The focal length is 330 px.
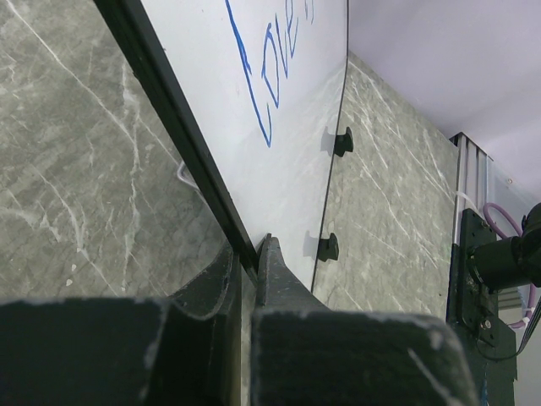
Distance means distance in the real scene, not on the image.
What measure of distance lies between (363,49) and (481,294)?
0.420 meters

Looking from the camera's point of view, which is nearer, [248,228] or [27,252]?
[248,228]

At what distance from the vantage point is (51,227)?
0.235 metres

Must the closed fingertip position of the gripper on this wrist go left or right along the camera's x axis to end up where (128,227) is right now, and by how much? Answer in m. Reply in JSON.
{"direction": "left", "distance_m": 0.106}

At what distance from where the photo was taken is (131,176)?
28.0 centimetres

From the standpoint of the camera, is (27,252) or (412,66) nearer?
(27,252)

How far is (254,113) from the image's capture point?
0.400 feet

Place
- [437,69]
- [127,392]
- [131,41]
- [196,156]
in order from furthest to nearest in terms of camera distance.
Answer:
[437,69] → [196,156] → [131,41] → [127,392]

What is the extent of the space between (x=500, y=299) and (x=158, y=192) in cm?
48.7

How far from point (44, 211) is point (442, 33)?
581mm

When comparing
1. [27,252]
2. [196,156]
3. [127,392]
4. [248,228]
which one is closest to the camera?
[127,392]

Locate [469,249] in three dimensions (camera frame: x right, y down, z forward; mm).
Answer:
(285, 64, 468)

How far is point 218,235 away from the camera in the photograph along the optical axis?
298 mm

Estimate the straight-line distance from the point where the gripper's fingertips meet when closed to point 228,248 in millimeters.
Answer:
25

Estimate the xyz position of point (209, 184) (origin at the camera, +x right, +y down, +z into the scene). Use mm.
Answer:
(-17, -6, 95)

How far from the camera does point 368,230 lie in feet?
1.299

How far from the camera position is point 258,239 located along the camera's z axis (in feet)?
0.451

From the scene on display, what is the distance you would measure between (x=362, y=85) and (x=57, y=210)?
1.514 ft

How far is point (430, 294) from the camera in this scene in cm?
40.4

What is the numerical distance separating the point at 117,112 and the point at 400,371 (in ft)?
1.052

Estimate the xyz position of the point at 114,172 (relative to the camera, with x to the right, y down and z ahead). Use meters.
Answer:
(-0.129, -0.027, 0.274)

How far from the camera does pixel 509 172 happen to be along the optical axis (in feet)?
2.153

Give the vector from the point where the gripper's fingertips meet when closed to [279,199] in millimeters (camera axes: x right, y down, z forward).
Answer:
(11, -21, 17)

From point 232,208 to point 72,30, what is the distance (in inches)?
12.25

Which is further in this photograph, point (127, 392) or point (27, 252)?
point (27, 252)

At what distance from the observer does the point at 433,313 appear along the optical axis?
39.3 cm

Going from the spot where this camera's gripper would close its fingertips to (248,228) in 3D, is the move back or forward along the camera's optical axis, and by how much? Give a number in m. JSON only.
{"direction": "back", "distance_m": 0.023}
